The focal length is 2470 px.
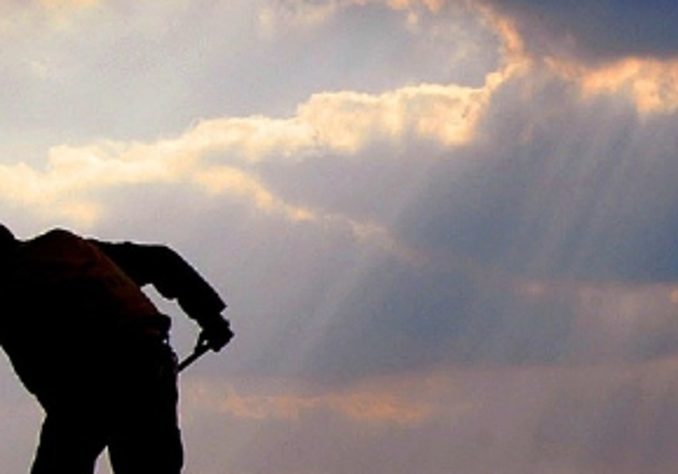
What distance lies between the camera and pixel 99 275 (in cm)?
1033

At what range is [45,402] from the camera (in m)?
10.2

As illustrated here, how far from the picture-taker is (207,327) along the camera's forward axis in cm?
1071

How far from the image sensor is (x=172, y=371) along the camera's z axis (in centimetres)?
1033
